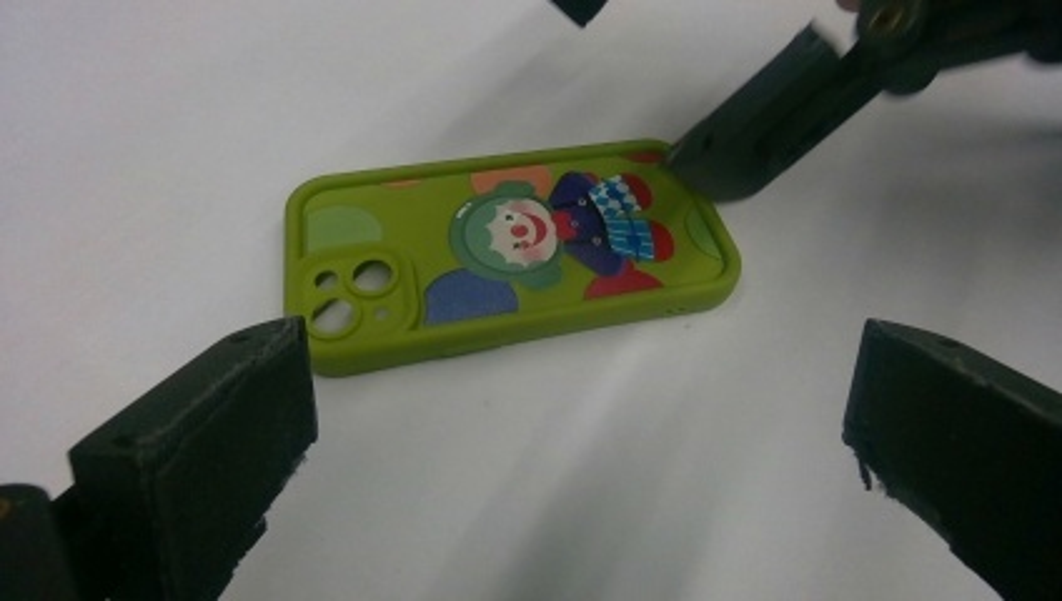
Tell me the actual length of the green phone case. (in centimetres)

14.9 cm.

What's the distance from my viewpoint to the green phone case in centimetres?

It's 18.1 cm away.

